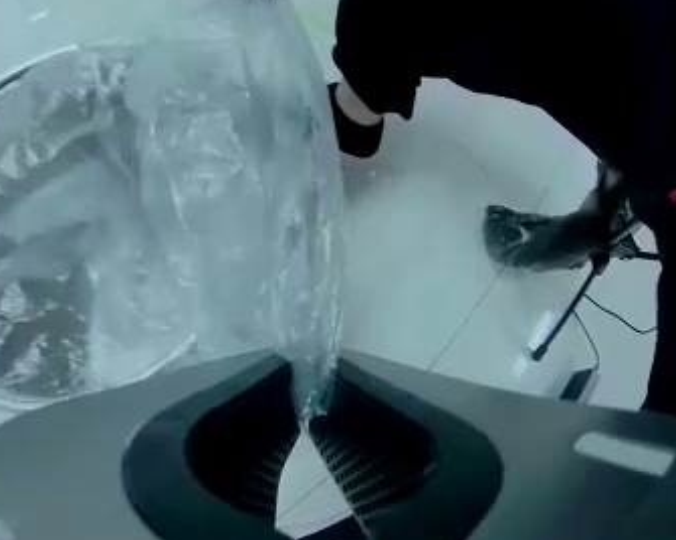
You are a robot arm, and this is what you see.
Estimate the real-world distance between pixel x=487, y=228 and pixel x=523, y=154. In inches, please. Estimated: 12.8 inches.
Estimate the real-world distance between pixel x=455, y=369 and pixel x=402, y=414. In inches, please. Estimated: 18.2 inches.
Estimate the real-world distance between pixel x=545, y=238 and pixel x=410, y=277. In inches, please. Estimated: 9.1 inches.
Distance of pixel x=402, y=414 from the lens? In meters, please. I'd say 0.079 meters.
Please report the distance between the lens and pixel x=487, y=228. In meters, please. Around 0.574 meters.
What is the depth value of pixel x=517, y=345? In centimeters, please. The depth is 53.7 centimeters.
